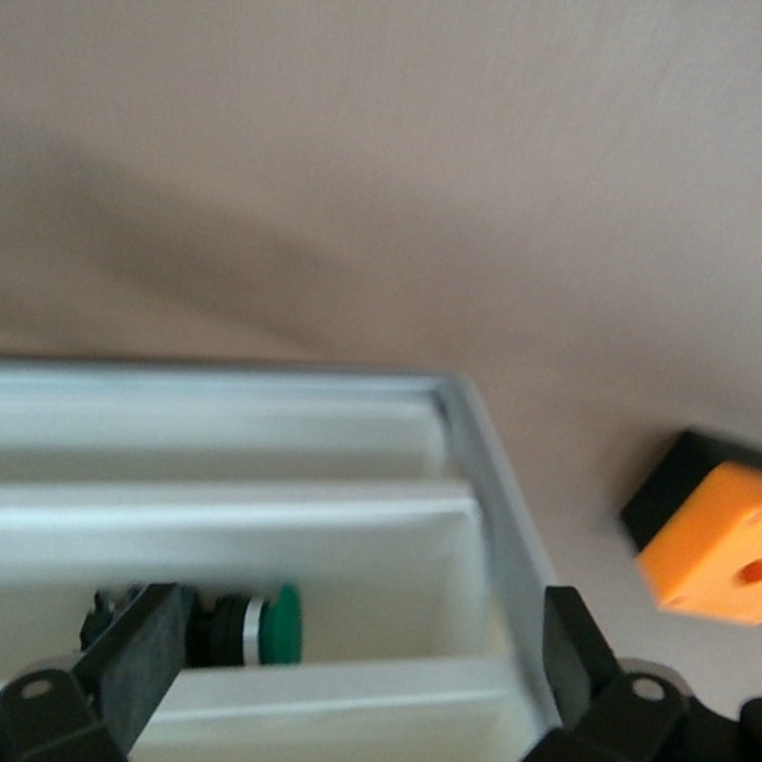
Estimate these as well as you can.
<question>fingers to the drawer at (365,699) how far
(Unit: cm)</question>
<answer>2.3 centimeters</answer>
<question>Is the green-capped button at (246,623) further left than the gripper is? Reply YES or NO.</question>
<answer>YES</answer>
<question>Tool tip moves 13 centimeters along its heading. Still short of the green-capped button at (246,623) afterwards? Reply YES or NO.</question>
<answer>NO</answer>
<question>by how far is the green-capped button at (246,623) above or below the gripper axis in the wrist cam image
(Unit: cm)</question>
<answer>2.9 centimeters down</answer>
